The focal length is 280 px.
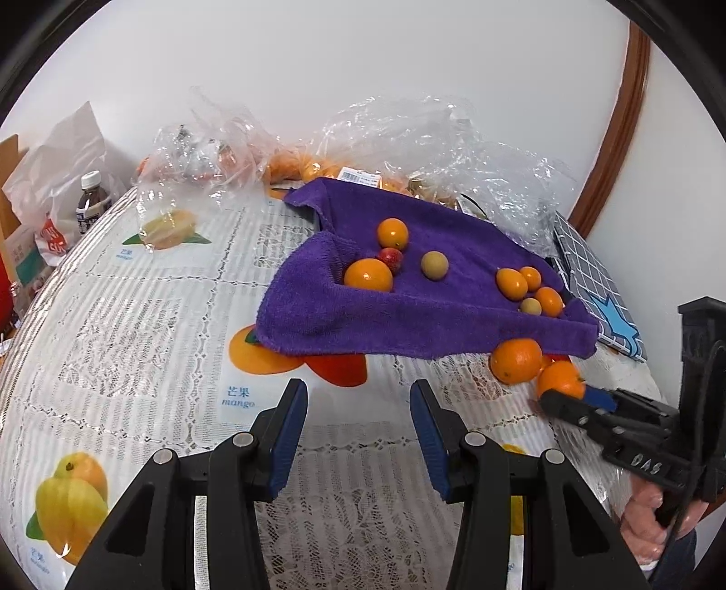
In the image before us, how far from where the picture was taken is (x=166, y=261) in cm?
18.3

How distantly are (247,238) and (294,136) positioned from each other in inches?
10.44

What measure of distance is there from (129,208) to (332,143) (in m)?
0.294

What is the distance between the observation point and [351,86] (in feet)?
1.147

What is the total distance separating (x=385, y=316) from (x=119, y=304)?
7.29 inches

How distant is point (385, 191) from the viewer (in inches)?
12.67

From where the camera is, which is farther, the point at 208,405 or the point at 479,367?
the point at 479,367

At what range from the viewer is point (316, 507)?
0.102 m

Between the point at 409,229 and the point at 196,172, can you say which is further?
the point at 409,229

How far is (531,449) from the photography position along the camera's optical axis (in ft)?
0.499

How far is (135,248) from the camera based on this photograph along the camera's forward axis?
0.182 meters

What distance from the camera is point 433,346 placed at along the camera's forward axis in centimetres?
18.8

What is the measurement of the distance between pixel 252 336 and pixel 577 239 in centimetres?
63.1

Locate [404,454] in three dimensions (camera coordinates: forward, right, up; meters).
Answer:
(0.133, 0.024, -0.074)

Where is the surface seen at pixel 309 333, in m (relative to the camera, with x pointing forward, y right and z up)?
(0.161, -0.029, -0.011)

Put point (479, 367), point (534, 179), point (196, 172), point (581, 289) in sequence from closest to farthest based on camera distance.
1. point (479, 367)
2. point (196, 172)
3. point (534, 179)
4. point (581, 289)

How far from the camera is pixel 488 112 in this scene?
1.309 ft
